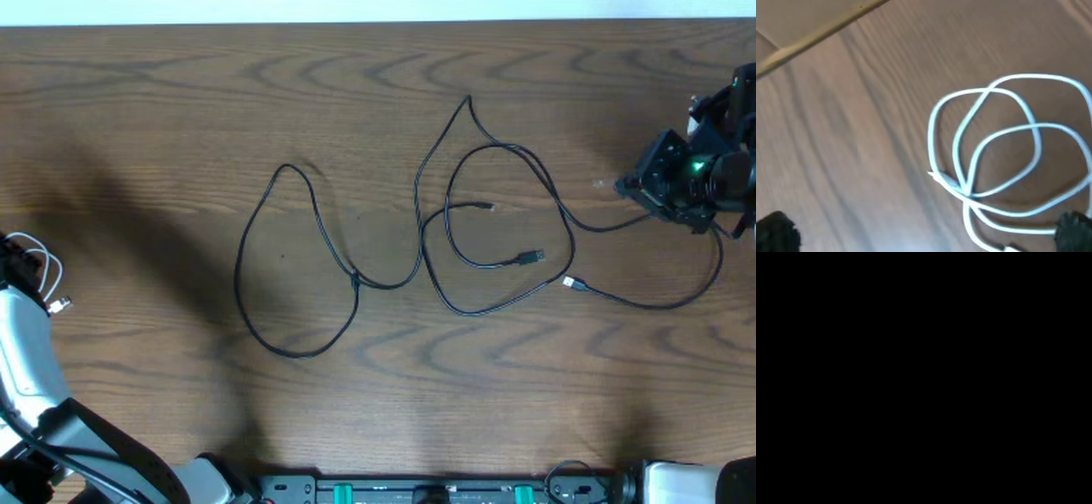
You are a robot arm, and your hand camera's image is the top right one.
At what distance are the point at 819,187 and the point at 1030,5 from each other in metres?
0.252

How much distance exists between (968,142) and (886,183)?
77mm

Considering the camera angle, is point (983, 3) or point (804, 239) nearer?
point (804, 239)

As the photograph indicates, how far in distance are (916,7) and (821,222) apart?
22.1 cm

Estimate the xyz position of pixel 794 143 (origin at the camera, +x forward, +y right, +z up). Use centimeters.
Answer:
(29.7, -12.3, -1.6)

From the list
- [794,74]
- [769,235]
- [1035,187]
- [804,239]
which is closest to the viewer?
[769,235]

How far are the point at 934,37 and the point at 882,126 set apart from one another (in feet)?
0.325

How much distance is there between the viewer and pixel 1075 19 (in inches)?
10.62

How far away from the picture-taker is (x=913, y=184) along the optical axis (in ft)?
0.849

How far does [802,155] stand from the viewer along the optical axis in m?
0.292

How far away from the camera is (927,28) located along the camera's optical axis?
0.302m

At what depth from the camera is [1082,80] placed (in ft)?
0.827

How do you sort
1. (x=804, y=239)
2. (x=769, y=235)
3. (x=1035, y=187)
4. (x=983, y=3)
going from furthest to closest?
(x=983, y=3) → (x=804, y=239) → (x=1035, y=187) → (x=769, y=235)

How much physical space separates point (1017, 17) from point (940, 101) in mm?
105

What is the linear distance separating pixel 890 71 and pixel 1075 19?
0.171 meters

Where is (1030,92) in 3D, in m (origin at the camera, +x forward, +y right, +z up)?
(0.259, 0.089, 0.028)

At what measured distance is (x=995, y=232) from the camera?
0.766 ft

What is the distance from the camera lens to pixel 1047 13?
277 mm

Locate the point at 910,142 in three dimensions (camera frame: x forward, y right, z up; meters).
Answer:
(0.270, -0.011, -0.014)

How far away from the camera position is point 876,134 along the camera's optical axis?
280 millimetres

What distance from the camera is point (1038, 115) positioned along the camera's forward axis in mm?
252

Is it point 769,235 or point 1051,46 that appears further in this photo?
point 1051,46
